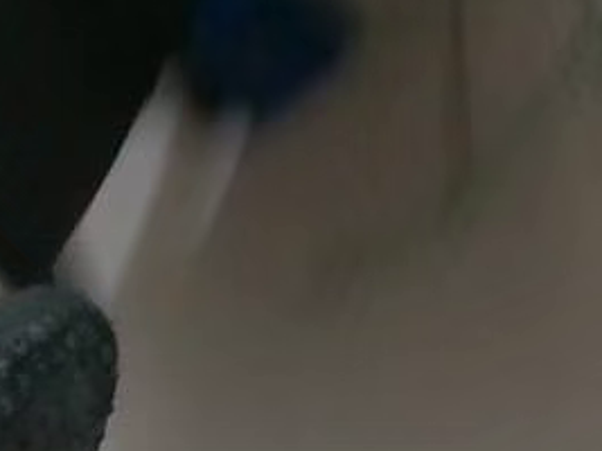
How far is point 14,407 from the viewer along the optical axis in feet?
0.250

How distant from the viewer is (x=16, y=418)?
7.6 cm

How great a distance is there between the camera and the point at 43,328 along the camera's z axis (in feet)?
0.286

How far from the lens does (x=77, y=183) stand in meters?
0.769
